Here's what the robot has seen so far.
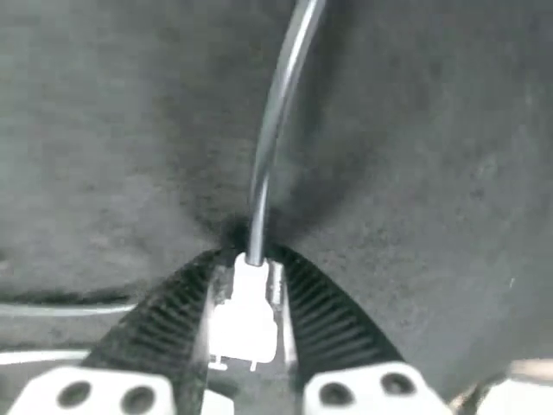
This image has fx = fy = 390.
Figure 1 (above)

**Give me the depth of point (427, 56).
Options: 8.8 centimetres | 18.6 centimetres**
8.8 centimetres

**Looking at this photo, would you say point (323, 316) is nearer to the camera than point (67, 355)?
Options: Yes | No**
Yes

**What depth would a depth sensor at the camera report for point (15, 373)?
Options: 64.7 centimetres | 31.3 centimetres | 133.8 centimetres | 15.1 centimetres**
15.1 centimetres

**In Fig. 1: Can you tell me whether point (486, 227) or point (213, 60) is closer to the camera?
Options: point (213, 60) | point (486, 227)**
point (213, 60)

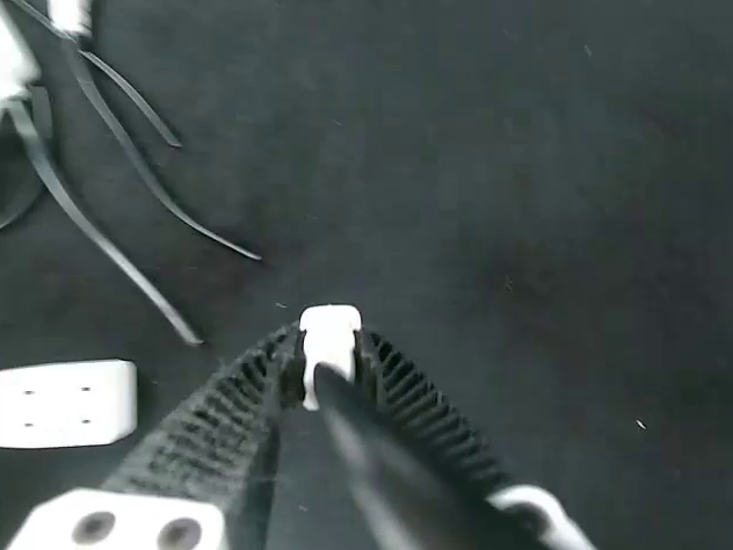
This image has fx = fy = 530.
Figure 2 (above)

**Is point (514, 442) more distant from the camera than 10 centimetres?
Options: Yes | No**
Yes

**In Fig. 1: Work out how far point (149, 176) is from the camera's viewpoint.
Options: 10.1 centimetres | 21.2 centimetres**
10.1 centimetres

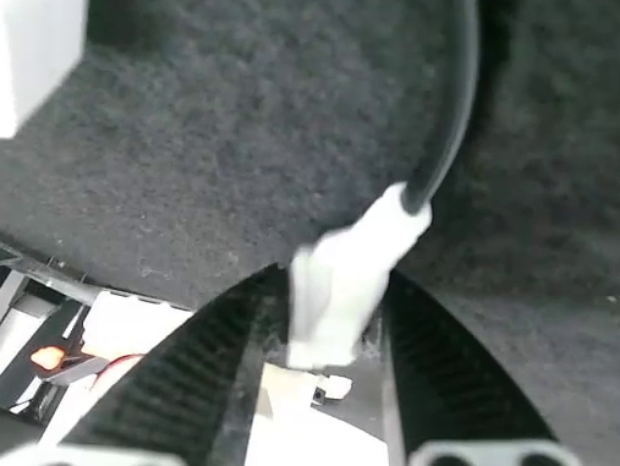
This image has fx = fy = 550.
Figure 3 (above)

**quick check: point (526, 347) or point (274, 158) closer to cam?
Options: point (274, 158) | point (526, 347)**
point (274, 158)

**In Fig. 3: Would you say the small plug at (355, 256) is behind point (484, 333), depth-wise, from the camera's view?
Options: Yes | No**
No

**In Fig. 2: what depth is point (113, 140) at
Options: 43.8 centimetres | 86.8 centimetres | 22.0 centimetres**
22.0 centimetres

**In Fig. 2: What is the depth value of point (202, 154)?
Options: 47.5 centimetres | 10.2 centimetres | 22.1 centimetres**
22.1 centimetres

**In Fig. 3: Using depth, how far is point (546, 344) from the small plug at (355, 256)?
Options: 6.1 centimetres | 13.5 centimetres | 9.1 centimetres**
6.1 centimetres

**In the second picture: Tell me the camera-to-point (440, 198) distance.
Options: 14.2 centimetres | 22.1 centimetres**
22.1 centimetres

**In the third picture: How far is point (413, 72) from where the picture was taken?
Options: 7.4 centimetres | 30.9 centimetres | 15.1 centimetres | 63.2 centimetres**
7.4 centimetres

